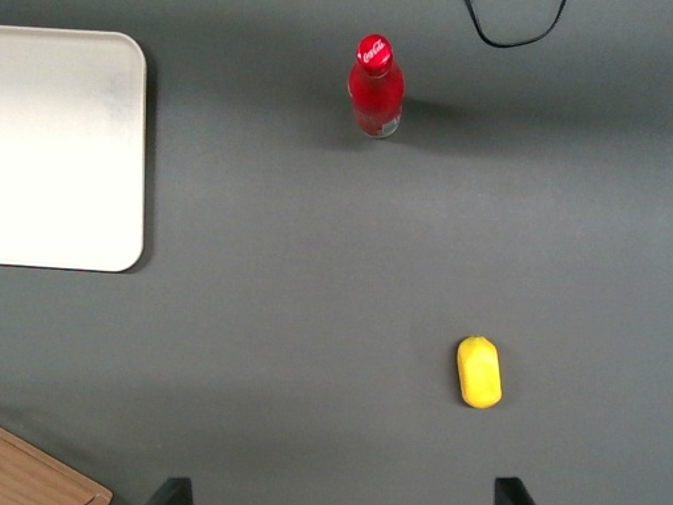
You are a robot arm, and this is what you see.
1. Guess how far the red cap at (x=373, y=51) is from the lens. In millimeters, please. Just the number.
393
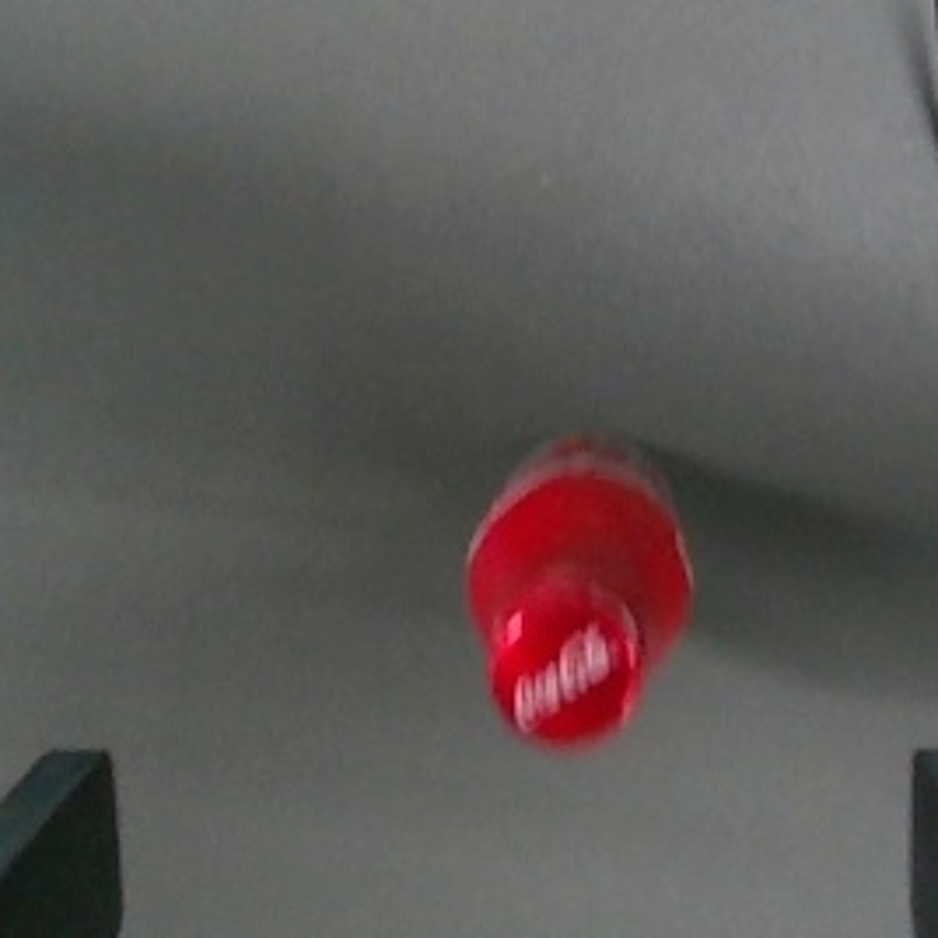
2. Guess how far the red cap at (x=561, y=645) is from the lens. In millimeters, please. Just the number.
232
